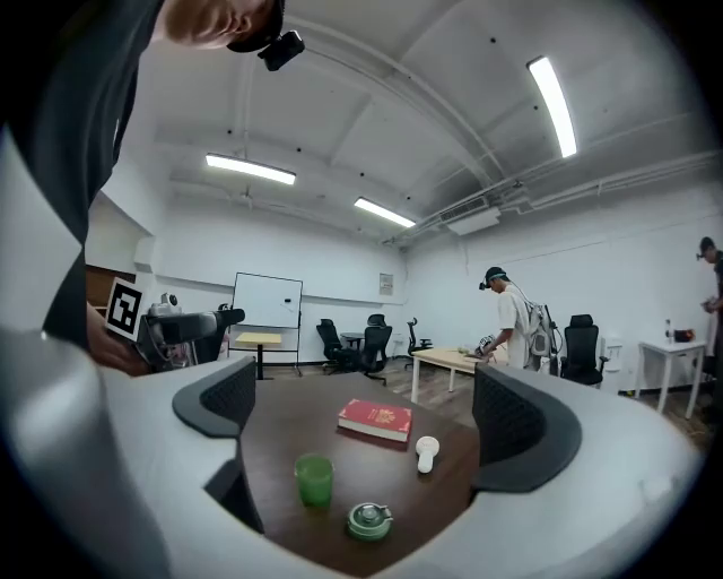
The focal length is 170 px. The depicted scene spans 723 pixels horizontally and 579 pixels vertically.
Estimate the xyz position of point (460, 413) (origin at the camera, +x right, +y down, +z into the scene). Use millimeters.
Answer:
(1258, 1660, 1627)

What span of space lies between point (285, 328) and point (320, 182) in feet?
9.12

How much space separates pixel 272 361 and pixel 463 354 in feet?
10.60

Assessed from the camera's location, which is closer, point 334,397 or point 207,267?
point 334,397

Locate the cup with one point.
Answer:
(314,478)

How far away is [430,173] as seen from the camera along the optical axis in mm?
2502

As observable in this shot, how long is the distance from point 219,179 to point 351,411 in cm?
392.7

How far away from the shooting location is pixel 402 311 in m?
4.68

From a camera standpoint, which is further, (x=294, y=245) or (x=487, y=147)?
(x=294, y=245)

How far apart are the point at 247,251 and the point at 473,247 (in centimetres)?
456.6

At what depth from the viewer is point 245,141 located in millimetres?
1506

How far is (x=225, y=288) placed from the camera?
2.67m

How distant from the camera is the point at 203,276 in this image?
2462mm

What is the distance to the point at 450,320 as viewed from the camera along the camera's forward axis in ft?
11.27

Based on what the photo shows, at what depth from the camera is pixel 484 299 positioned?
111.92 inches

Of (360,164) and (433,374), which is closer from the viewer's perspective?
(360,164)

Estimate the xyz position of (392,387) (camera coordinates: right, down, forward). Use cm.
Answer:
(55.9, 182.3, 260.7)

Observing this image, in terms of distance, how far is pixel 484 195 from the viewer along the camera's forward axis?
2199 millimetres
